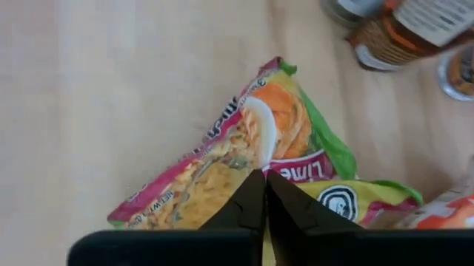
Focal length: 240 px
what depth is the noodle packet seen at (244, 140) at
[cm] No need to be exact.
12 cm.

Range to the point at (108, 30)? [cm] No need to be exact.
15 cm.

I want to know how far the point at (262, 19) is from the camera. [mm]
169 mm.

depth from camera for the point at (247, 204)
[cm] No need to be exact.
7 cm.

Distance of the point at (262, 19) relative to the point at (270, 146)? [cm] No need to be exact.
10 cm.

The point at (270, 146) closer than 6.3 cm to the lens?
No.

